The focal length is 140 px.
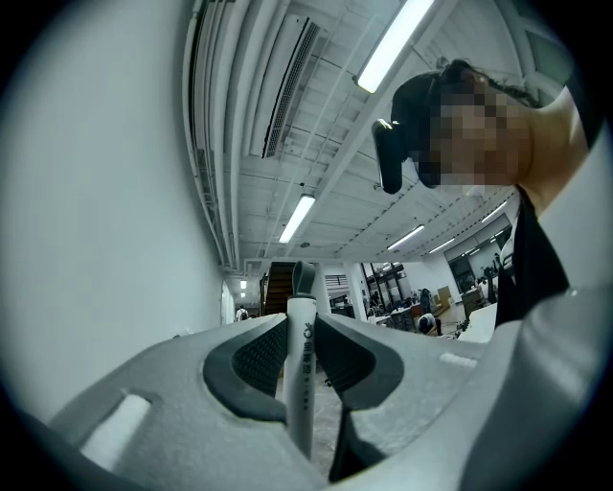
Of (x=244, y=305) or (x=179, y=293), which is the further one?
(x=244, y=305)

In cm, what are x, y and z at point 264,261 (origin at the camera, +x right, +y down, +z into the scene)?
(-98.4, 47.0, 367.2)

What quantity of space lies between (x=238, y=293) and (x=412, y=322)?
6.321 metres

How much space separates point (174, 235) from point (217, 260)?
2338 mm

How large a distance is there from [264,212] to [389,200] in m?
2.387

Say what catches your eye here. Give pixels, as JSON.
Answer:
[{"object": "brush", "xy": [302, 312]}]

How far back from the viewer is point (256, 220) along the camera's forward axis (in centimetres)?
256.8

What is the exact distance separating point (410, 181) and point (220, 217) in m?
3.135

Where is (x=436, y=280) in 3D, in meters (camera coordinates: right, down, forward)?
(5.080, 1.422, 4.289)

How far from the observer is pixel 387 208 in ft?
9.096

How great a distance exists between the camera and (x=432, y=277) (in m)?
4.396

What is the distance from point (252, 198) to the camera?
2111 millimetres

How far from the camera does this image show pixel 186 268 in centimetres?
140.8

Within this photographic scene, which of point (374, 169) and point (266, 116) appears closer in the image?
point (266, 116)

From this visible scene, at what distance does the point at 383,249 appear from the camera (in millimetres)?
4382

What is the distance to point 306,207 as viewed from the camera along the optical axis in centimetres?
193.1

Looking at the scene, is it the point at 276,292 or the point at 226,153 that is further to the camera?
the point at 276,292

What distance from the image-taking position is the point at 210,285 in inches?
99.27
